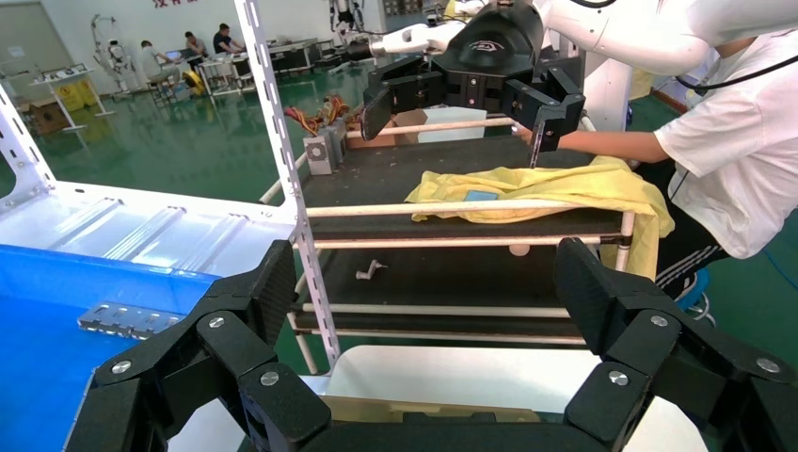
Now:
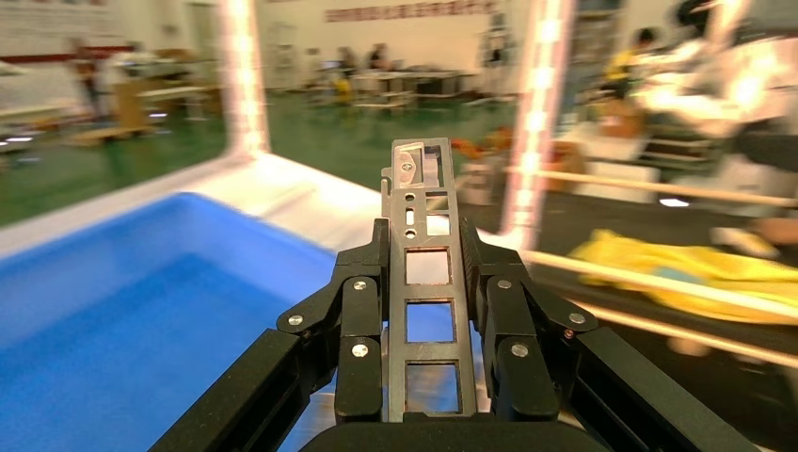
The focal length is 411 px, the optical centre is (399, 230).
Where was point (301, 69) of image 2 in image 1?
[139, 66]
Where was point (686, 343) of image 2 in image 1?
[516, 246]
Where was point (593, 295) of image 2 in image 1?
[420, 229]
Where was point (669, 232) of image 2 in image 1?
[484, 160]
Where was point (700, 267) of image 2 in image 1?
[493, 185]
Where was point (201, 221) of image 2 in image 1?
out of view
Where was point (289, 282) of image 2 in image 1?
[77, 292]
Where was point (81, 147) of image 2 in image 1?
out of view
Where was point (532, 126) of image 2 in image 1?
[261, 115]
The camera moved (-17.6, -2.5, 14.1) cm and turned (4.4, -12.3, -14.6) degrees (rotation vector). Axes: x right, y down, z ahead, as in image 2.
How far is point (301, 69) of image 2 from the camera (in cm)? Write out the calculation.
In image 1: (139, 66)
Lens distortion: small
Corrected for the turn = (139, 66) rotated by (-4.4, 12.3, 14.6) degrees = (292, 72)
Shift in x = 292 - 301 = -9 px, too small to triangulate
Depth by eye ≈ 633.8 cm
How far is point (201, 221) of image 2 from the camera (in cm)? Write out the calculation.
In image 1: out of view, so can't triangulate
Depth by eye ≈ 45.1 cm
